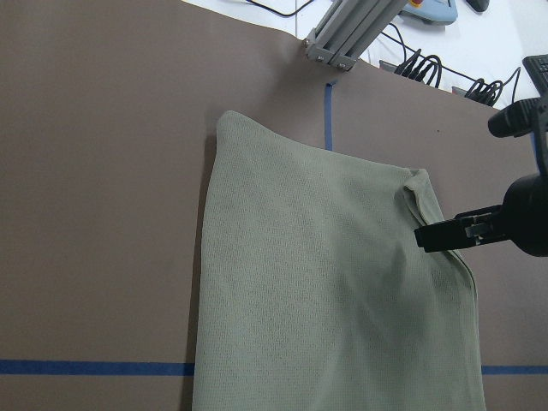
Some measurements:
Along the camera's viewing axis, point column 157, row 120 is 40.4 centimetres out.
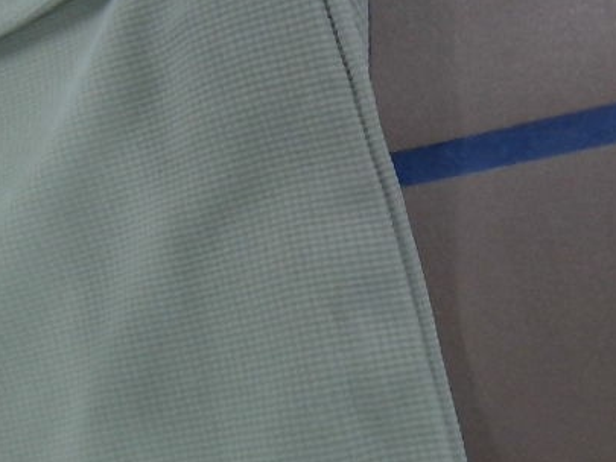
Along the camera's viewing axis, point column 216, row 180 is 18.7 centimetres out.
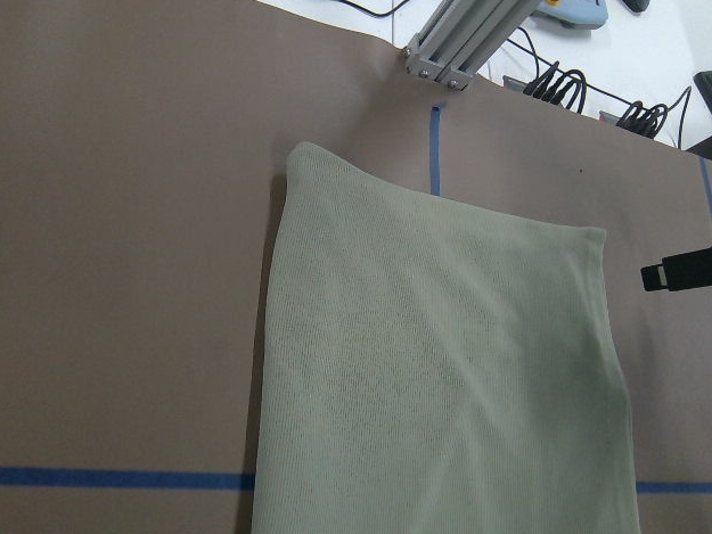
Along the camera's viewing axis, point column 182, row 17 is 43.6 centimetres out.
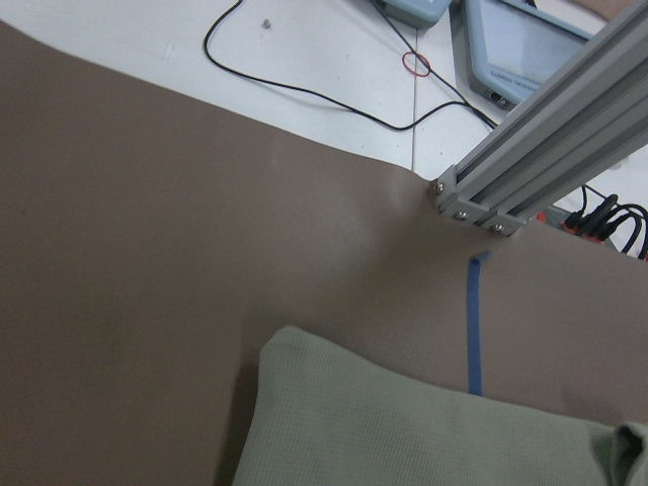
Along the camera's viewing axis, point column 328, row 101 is 50.9 centimetres out.
